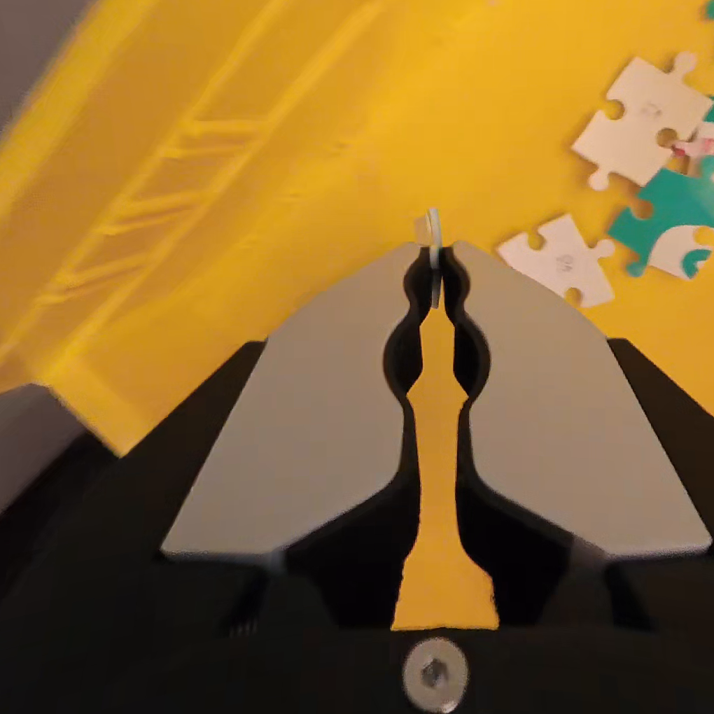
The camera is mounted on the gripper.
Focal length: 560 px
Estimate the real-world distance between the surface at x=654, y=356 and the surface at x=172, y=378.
~0.15 m
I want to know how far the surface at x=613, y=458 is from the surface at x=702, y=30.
~0.13 m
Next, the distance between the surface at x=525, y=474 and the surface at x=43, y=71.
~0.21 m
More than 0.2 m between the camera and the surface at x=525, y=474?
No
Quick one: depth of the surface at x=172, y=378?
~0.19 m
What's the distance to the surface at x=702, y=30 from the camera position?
~0.13 m
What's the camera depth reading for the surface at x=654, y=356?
~0.17 m
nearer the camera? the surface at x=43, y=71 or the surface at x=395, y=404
The surface at x=395, y=404
